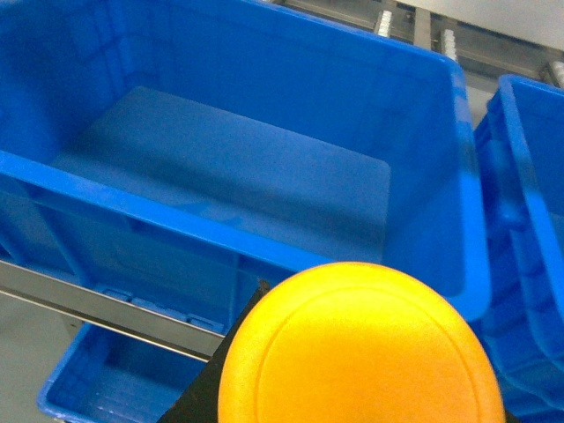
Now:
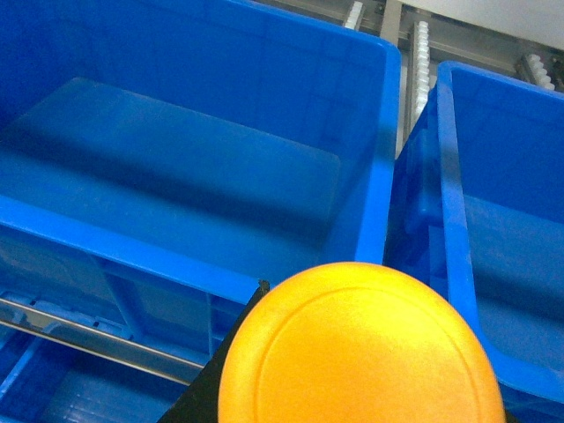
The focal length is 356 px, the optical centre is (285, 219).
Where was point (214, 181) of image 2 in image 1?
[275, 186]
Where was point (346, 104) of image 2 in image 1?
[402, 114]
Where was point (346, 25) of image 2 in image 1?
[379, 33]
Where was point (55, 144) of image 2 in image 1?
[125, 150]
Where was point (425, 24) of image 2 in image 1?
[450, 32]
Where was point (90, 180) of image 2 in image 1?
[161, 184]
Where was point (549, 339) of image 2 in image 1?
out of view
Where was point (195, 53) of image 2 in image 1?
[258, 64]
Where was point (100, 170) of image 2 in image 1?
[170, 175]
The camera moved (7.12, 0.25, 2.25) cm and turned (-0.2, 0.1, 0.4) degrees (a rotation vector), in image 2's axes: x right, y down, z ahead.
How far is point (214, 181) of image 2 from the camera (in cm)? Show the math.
Match in image 1: (275, 186)
Lens distortion: small
Without the rotation = (275, 186) rotated by (0.2, -0.1, -0.4) degrees = (274, 185)
Shift in x = 274 − 214 = 60 px
Pixels from centre = 274 − 285 = -11 px
Depth = (focal length × move right − pixels from centre × move ahead) / shift = (356 × 7.12 − (-11) × 2.25) / 60 = (2534.72 − (-24.75)) / 60 = 2559.47 / 60 = 42.7 cm
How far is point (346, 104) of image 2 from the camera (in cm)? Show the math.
Match in image 1: (402, 114)
Lens distortion: small
Without the rotation = (402, 114) rotated by (0.2, -0.1, -0.4) degrees = (401, 112)
Shift in x = 401 − 346 = 55 px
Pixels from centre = 401 − 285 = 116 px
Depth = (focal length × move right − pixels from centre × move ahead) / shift = (356 × 7.12 − 116 × 2.25) / 55 = (2534.72 − 261) / 55 = 2273.72 / 55 = 41.3 cm
